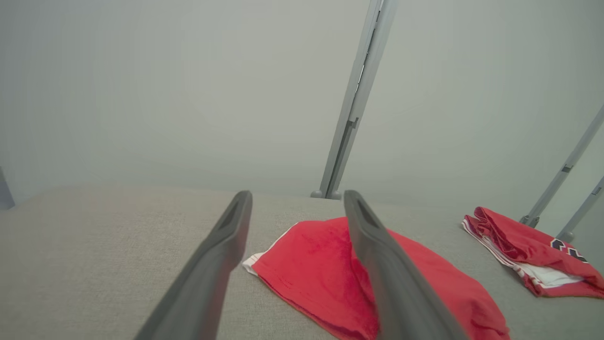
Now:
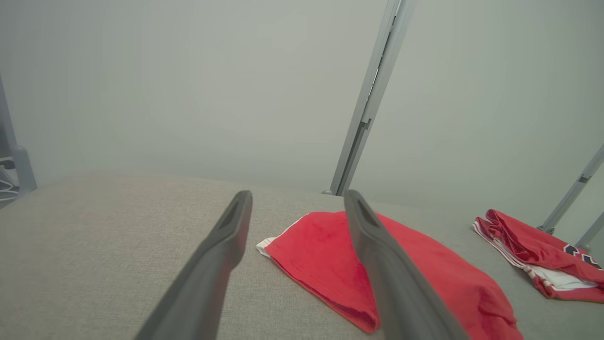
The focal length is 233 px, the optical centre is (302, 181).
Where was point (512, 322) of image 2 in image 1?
[504, 333]
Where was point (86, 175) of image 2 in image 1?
[60, 193]
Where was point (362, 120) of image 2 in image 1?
[349, 119]
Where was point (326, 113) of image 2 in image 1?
[312, 113]
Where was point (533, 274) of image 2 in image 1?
[522, 272]
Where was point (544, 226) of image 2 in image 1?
[529, 216]
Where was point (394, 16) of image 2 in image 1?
[378, 11]
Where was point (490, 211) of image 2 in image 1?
[478, 209]
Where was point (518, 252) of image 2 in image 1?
[507, 250]
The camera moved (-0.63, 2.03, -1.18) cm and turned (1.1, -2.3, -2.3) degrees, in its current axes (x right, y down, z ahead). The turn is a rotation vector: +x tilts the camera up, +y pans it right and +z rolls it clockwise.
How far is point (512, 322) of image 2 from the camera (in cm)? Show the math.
Same point in image 1: (504, 333)
Lens distortion: too large to triangulate
Depth by eye ≈ 19.8 cm
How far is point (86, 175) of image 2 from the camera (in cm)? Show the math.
Same point in image 1: (60, 193)
Lens distortion: too large to triangulate
Depth by eye ≈ 37.1 cm
